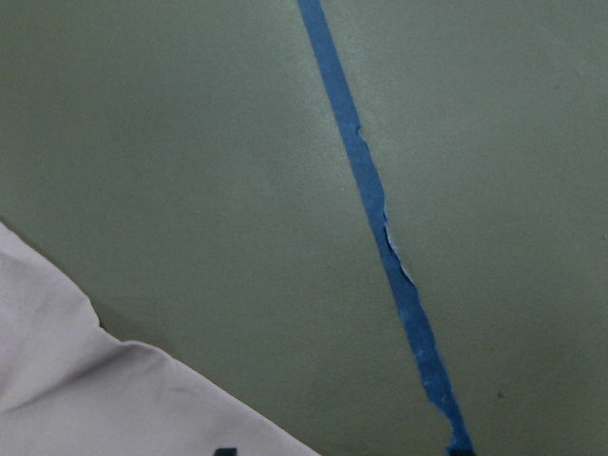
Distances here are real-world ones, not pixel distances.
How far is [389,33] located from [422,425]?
0.557ft

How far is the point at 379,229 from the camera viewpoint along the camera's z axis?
7.30 inches

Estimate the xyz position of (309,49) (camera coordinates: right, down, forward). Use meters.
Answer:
(0.002, -0.083, 0.207)

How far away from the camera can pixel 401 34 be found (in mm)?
204

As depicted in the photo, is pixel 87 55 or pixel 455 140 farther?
pixel 87 55

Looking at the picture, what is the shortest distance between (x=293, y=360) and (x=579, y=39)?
0.616 feet

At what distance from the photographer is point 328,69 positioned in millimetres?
204

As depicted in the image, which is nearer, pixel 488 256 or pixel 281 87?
pixel 488 256

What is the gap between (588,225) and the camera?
0.176 m

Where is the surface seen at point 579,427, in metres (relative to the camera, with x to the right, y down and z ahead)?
(0.101, 0.074, 0.161)

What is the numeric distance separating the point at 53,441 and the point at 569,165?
241mm

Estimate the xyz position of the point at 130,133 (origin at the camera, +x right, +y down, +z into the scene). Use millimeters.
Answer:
(-82, -44, 208)

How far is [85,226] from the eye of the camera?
200 millimetres

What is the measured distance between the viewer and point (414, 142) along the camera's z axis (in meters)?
0.192

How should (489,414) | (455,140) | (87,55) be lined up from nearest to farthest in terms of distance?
(489,414) → (455,140) → (87,55)

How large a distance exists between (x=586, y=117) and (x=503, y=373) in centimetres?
11.3

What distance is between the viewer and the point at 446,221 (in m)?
0.183

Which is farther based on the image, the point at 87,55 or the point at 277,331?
the point at 87,55

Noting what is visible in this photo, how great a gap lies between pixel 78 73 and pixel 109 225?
0.268 feet

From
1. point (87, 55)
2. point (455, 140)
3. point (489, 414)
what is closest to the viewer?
point (489, 414)

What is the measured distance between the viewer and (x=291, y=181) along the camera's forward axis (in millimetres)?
194

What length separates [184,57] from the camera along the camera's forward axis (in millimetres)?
213

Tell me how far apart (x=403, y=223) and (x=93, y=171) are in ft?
0.472
